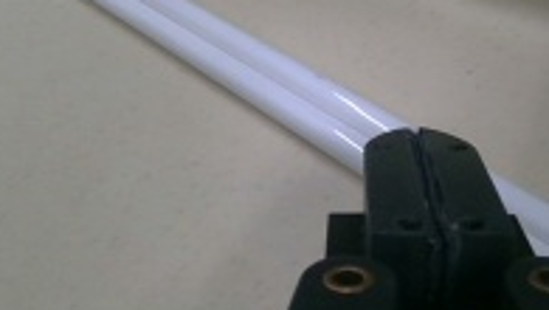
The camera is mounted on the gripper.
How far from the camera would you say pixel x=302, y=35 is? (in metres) 0.128 m
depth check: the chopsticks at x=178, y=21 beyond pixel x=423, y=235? yes
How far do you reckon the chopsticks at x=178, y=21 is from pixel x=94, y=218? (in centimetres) 4.4 cm
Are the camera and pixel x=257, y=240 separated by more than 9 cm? yes
